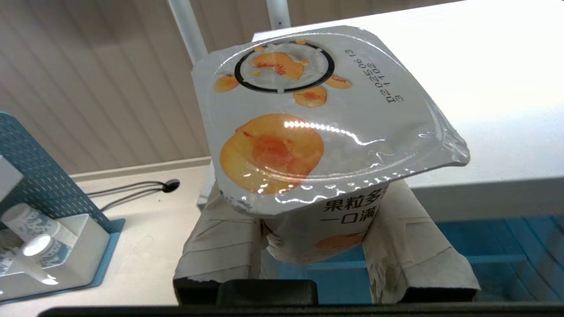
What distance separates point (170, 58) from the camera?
71.9cm

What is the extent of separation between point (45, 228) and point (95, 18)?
19.66 inches

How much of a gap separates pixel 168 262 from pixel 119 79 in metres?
0.493

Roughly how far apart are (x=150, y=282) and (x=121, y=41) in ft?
1.901

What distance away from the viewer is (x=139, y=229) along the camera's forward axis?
0.793m

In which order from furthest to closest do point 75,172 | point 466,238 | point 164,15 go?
1. point 75,172
2. point 164,15
3. point 466,238

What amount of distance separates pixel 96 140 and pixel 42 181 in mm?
276

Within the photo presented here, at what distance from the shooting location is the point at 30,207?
0.655 meters

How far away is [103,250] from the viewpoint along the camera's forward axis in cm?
74.2

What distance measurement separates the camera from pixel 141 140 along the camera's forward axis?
0.901m

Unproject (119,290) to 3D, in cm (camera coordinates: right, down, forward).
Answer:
(-38.1, 30.6, 66.2)

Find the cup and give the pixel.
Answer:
[317, 123]

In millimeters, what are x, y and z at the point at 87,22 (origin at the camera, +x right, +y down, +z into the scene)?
(-450, -317, 656)

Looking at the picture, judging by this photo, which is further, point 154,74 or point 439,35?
point 154,74

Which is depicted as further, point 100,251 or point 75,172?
point 75,172

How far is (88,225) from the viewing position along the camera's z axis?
707 millimetres

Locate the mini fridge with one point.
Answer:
(484, 87)

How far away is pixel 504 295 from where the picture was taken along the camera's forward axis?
386 millimetres

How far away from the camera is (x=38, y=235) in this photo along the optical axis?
0.646 metres
